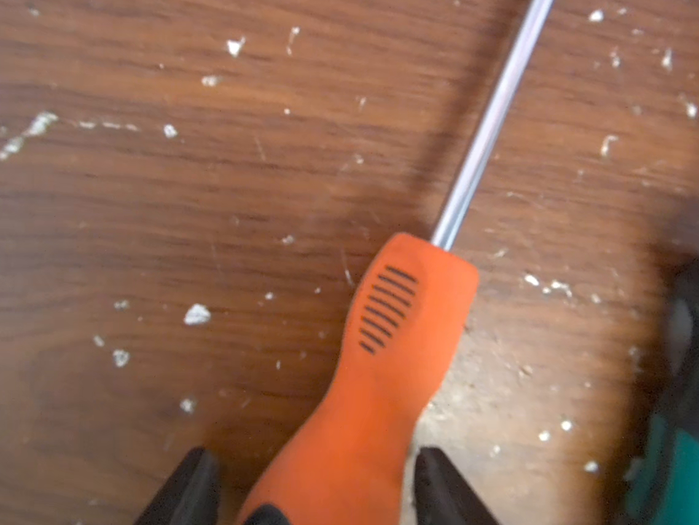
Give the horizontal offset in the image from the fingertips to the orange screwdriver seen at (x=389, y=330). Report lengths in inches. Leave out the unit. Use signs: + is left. -0.6
